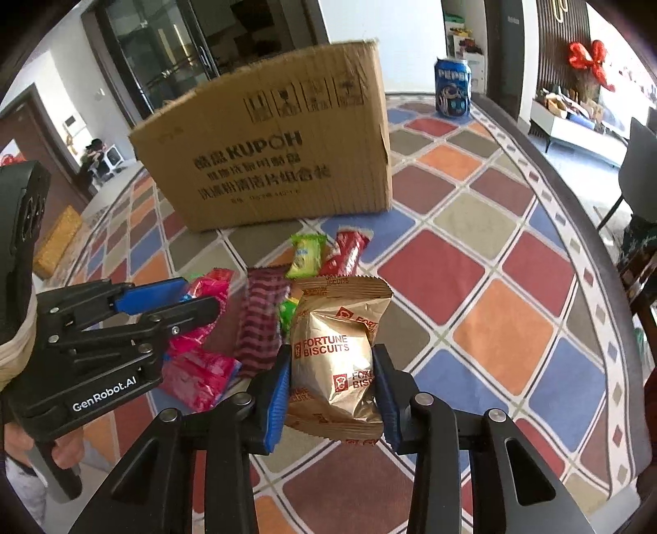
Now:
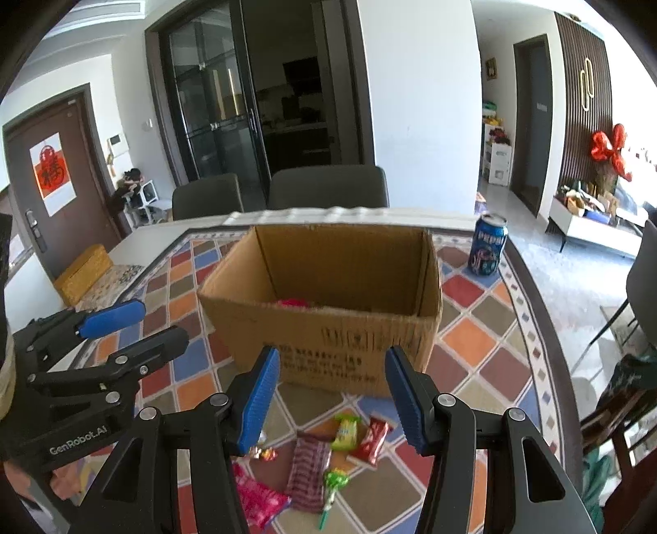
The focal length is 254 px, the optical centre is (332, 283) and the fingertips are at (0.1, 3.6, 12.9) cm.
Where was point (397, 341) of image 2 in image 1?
[331, 85]
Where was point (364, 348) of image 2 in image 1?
[296, 109]
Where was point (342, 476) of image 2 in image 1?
[298, 304]
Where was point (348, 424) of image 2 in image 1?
[306, 242]
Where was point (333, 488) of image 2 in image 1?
[286, 324]
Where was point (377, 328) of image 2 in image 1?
[300, 70]
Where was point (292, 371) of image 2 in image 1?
[234, 197]
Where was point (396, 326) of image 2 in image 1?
[320, 60]
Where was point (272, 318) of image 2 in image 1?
[194, 111]
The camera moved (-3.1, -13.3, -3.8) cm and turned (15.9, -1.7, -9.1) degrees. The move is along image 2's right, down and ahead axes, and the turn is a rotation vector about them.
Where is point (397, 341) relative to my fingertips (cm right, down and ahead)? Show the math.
In image 1: (331, 85)
Lens distortion: too large to triangulate
Depth ≈ 19.3 cm
Right of the camera ≈ 5.2 cm
Down from the camera ≈ 4.6 cm
From the fingertips = (right, down, depth) - fingertips = (5.2, 4.6, 19.3) - (0.1, 3.6, 12.9) = (5.1, 1.0, 6.4) cm
Between the fingers? no
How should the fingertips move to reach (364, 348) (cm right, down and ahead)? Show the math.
In image 1: (296, 109)
Lens distortion: too large to triangulate
Depth ≈ 20.8 cm
Right of the camera ≈ 2.7 cm
Down from the camera ≈ 5.5 cm
From the fingertips = (right, down, depth) - fingertips = (2.7, 5.5, 20.8) - (0.1, 3.6, 12.9) = (2.6, 1.9, 7.9) cm
Between the fingers? no
